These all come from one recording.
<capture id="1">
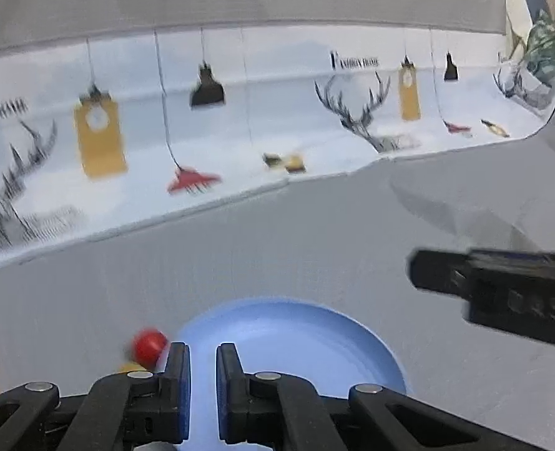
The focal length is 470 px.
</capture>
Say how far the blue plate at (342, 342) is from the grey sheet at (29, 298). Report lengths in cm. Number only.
30.7
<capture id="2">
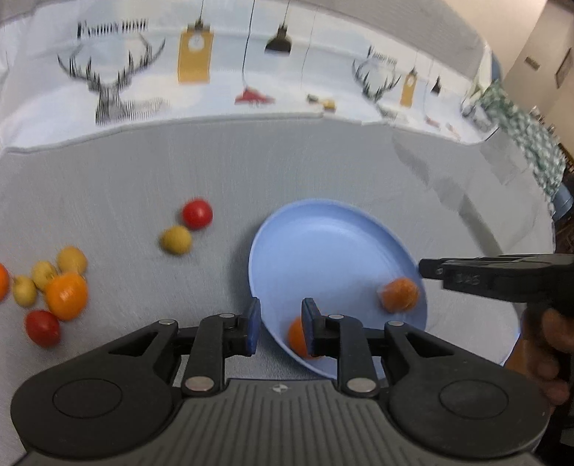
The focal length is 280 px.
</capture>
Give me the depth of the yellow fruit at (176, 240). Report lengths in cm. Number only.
23.9
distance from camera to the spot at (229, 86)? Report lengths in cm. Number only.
46.0
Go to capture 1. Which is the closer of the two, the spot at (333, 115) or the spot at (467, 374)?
spot at (467, 374)
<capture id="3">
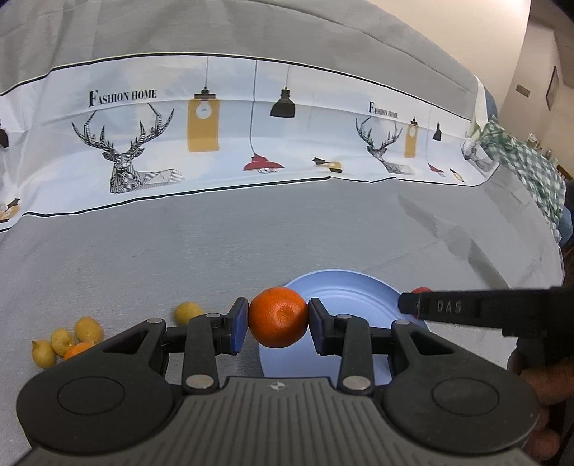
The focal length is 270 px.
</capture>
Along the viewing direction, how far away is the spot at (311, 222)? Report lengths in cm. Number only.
40.5
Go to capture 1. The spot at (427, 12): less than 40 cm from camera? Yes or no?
No.
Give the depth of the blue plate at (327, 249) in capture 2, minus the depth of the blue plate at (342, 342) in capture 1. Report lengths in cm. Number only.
-11.5
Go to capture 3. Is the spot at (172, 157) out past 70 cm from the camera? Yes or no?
No.
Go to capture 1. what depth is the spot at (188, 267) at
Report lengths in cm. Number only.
48.6
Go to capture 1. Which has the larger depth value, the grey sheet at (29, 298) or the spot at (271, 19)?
spot at (271, 19)
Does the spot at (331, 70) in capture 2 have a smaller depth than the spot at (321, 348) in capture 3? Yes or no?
No.
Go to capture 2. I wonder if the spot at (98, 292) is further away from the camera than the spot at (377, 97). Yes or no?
No.
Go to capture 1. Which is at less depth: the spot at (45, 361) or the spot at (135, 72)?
spot at (45, 361)
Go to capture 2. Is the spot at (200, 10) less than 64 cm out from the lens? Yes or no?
Yes.
